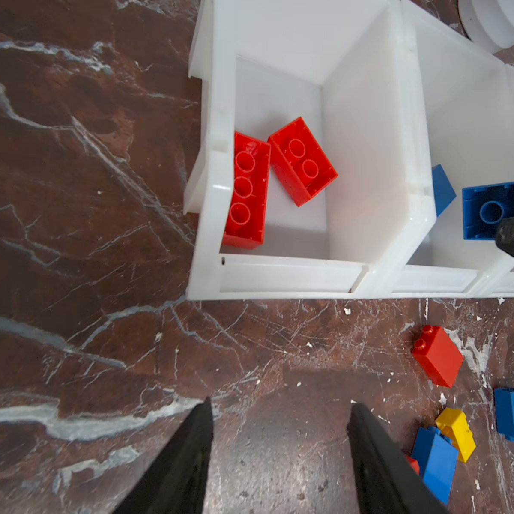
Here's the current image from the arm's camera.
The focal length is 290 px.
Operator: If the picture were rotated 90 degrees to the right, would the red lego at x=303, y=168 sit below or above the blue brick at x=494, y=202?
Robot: above
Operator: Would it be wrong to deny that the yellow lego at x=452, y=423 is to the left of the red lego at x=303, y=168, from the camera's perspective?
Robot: no
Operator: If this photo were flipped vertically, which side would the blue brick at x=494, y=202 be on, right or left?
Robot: right
